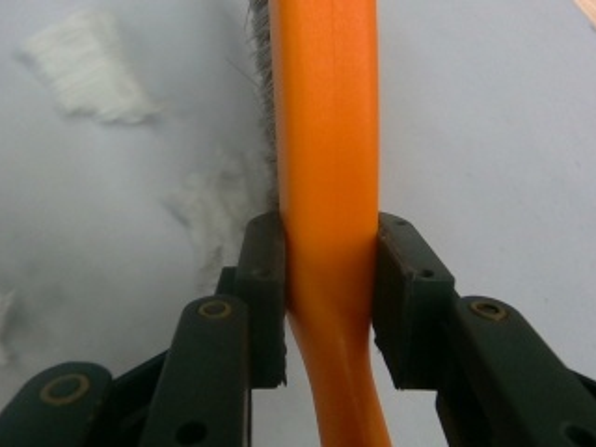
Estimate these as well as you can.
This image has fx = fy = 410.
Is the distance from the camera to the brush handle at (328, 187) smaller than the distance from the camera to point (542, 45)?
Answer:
yep
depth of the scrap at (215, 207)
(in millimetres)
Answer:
157
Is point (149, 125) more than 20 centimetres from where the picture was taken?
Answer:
nope
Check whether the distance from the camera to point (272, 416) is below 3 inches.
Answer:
nope
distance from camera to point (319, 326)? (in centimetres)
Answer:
9.2
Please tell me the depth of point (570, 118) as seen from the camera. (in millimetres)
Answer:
211
